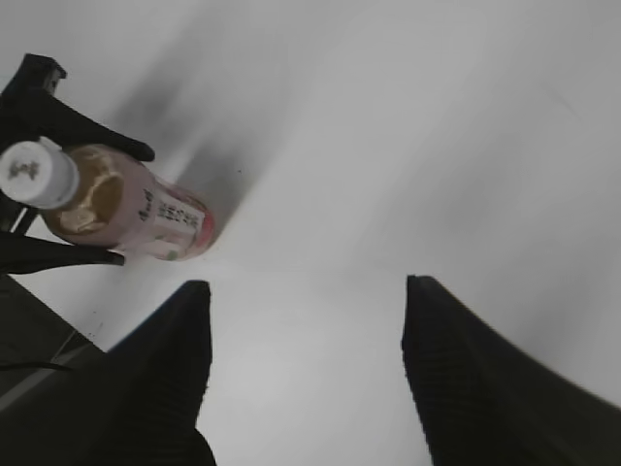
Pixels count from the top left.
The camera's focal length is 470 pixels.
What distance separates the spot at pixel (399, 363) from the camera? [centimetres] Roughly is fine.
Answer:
41 cm, roughly.
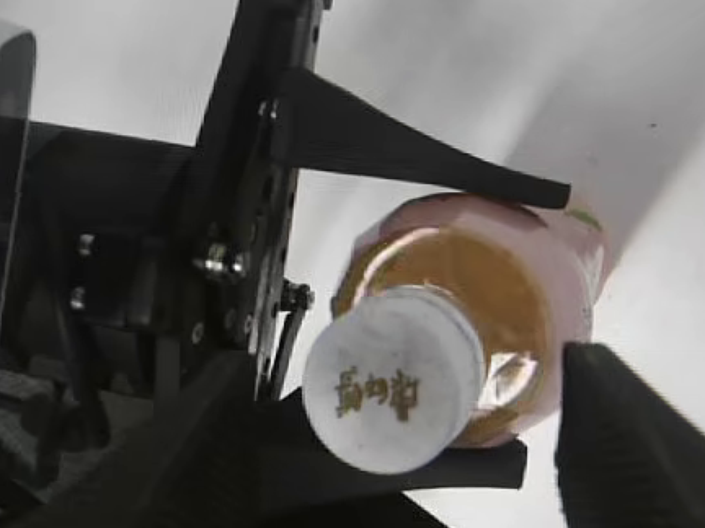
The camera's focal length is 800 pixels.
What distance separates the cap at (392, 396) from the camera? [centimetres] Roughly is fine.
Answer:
14 cm, roughly.
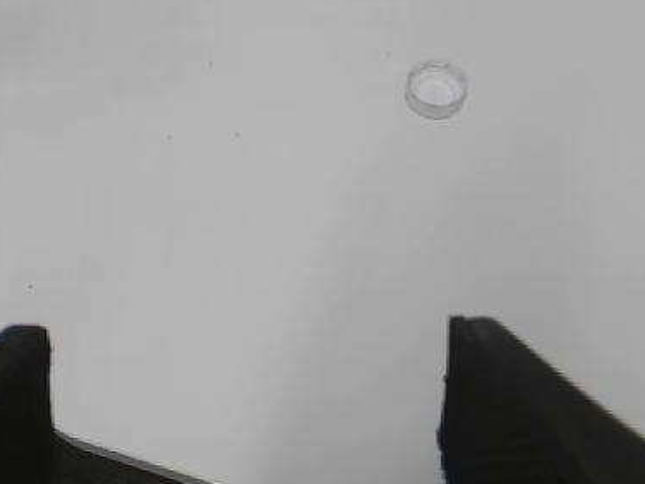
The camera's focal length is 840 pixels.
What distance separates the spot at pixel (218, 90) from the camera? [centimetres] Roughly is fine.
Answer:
43 cm, roughly.
